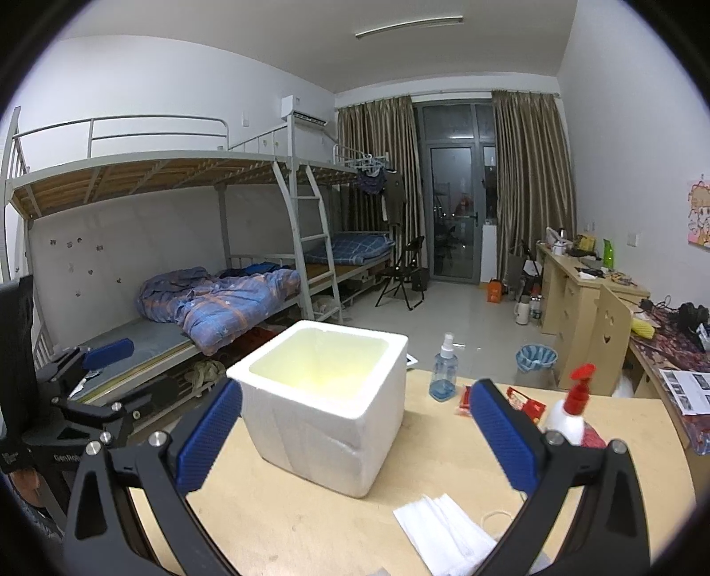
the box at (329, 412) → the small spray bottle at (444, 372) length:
27 centimeters
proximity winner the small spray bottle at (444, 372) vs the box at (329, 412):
the box
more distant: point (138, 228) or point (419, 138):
point (419, 138)
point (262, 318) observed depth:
155 centimeters
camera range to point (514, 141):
256 centimeters
